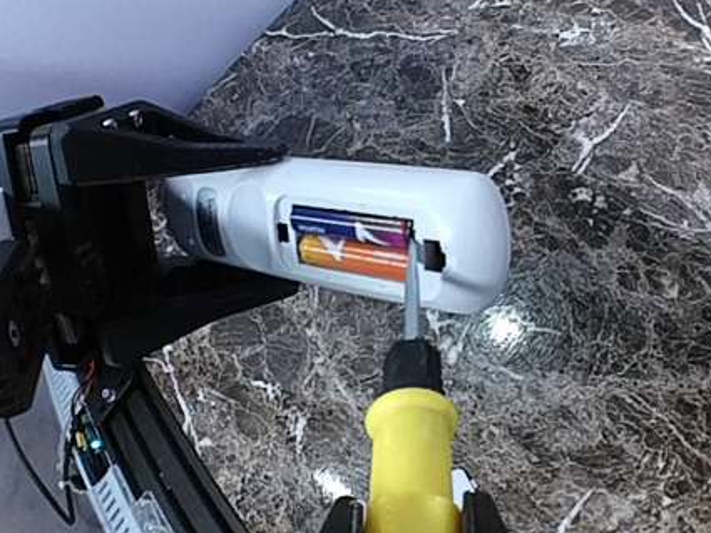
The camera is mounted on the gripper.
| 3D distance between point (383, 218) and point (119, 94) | 60.6 cm |
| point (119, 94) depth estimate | 65.7 cm |
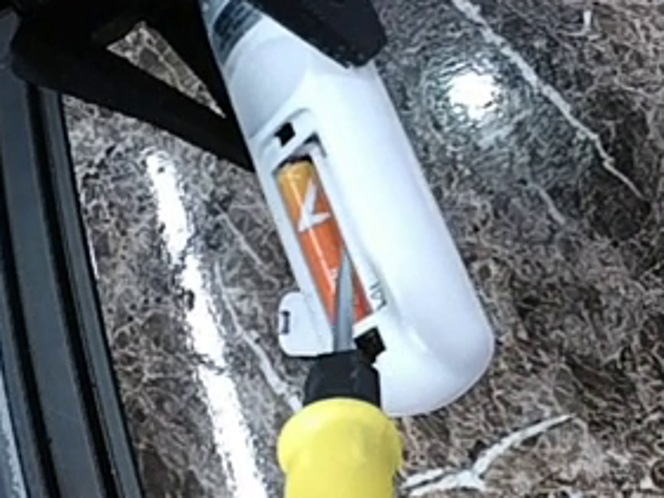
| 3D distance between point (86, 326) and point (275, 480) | 11.3 cm |
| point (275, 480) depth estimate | 33.0 cm |
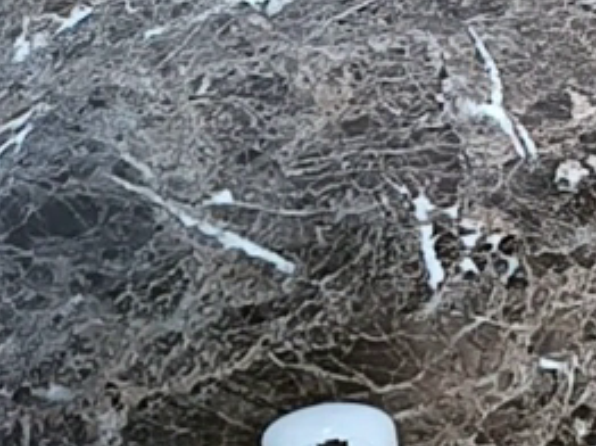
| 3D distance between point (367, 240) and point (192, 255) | 6.1 cm |
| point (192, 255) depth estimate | 26.0 cm |
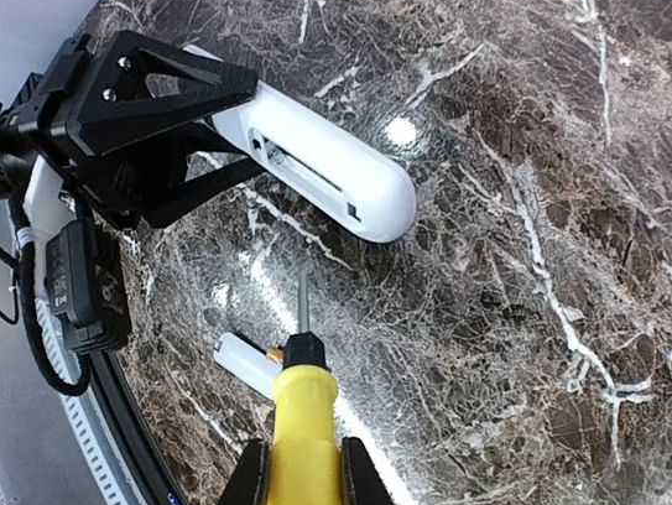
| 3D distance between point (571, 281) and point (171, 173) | 23.7 cm |
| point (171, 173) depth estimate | 21.8 cm |
